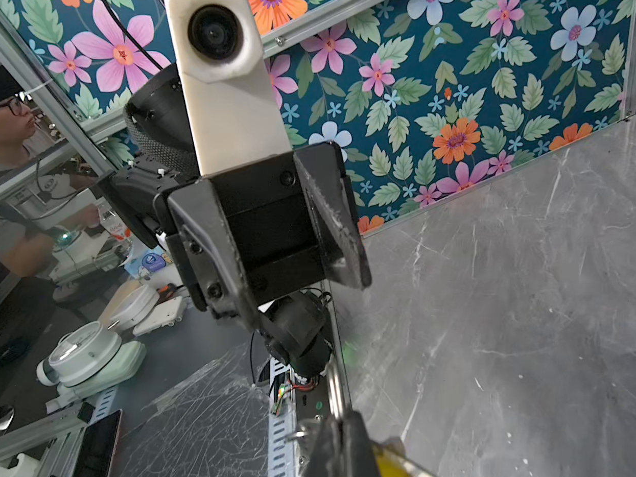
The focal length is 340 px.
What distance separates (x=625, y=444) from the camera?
33.1cm

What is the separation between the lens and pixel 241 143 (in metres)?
0.180

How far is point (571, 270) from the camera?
0.480 meters

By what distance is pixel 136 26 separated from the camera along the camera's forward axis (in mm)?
556

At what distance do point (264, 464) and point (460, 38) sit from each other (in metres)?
0.720

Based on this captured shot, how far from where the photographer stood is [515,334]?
45.3cm

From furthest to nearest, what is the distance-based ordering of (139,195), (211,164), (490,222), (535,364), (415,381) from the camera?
(490,222) > (415,381) > (535,364) > (139,195) > (211,164)

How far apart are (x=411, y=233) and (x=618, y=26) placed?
53.4 centimetres

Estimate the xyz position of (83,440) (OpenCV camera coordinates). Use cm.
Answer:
(-40.4, 32.9, 63.3)

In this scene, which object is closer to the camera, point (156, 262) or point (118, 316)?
point (118, 316)

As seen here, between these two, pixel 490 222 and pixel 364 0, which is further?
pixel 490 222

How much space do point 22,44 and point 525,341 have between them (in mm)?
837

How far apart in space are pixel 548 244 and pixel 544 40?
0.377 metres

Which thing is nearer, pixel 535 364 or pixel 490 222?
pixel 535 364

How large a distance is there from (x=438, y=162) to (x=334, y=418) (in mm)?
726

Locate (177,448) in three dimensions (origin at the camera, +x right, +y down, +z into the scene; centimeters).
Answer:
(-21.3, 30.2, 55.0)

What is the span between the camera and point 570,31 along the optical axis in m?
0.611

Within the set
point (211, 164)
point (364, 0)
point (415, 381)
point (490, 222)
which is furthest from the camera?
point (490, 222)

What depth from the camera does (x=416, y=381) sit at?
467 millimetres

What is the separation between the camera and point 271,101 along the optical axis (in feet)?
0.595

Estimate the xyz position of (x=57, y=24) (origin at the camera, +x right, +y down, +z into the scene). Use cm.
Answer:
(-39.3, -30.6, 54.6)

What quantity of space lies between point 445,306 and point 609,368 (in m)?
0.206

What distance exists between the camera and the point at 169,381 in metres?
0.656
